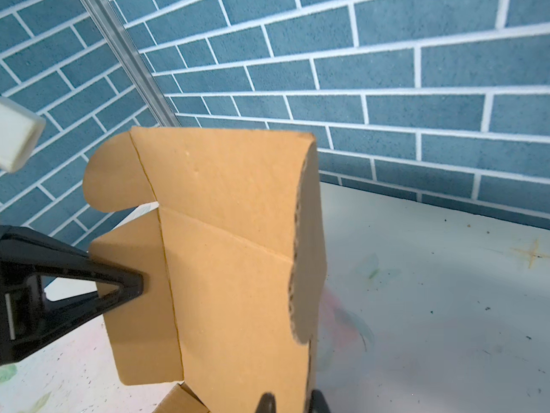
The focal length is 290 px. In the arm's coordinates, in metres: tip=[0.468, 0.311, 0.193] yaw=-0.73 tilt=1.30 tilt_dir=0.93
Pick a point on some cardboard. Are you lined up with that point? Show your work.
Cardboard: pixel (228, 249)
Spot straight below the gripper: below the picture
Error right in the picture ≈ -0.034 m
Error up in the picture ≈ 0.081 m
Picture right, in the arm's axes = (cos(yaw), sin(yaw)) = (cos(-0.73), sin(-0.73)) = (0.745, -0.667)
Picture up, in the arm's axes = (-sin(yaw), cos(yaw)) = (0.667, 0.745)
Move = error right × picture right + error up × picture up = -0.034 × (0.745, -0.667) + 0.081 × (0.667, 0.745) = (0.029, 0.083) m
Target = tip + move = (0.468, 0.311) + (0.029, 0.083) = (0.497, 0.394) m
Distance to move = √(0.029² + 0.083²) = 0.088 m
Lined up (within 0.02 m)? 0.088 ≥ 0.02, so no
